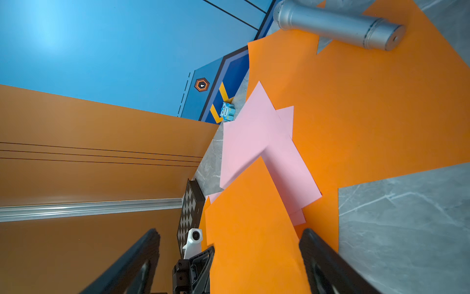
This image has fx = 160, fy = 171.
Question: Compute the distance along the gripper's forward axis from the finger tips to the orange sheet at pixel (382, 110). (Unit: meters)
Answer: 0.142 m

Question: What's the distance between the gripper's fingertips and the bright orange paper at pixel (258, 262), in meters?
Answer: 0.202 m

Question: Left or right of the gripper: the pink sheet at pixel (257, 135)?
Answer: right

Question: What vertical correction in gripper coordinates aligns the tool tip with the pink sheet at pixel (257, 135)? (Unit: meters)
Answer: down 0.084 m

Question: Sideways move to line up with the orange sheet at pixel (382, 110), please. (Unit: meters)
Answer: right 0.192 m

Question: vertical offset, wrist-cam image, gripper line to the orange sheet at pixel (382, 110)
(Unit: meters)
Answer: up 0.029 m

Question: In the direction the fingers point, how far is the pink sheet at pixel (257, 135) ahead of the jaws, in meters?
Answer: 0.327 m

